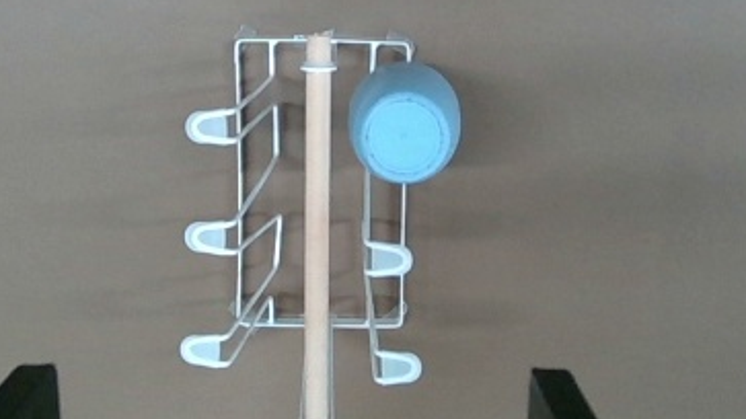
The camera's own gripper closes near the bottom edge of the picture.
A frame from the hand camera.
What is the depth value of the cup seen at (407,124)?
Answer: about 17.9 inches
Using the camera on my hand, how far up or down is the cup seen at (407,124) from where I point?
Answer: 1.2 inches up
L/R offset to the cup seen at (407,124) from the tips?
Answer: 1.8 inches right
